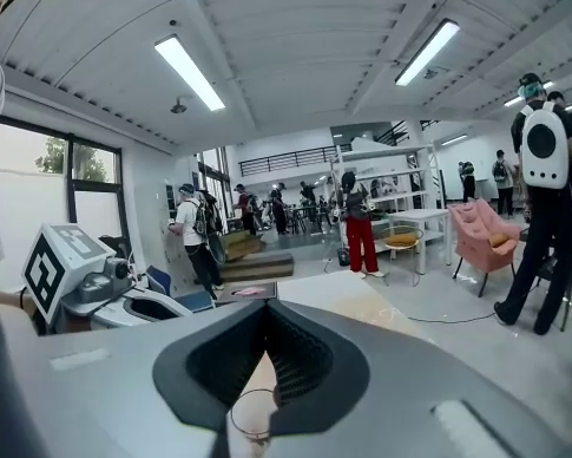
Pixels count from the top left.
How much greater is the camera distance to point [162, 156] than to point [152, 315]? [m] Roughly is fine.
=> Point [162, 156] sits 2.8m further back.
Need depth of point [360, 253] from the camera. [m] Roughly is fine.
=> It's roughly 2.4m from the lens.
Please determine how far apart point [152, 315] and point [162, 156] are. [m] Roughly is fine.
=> My estimate is 4.0m.
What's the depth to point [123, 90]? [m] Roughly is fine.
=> Roughly 1.3m.
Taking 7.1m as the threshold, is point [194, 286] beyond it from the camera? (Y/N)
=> N.
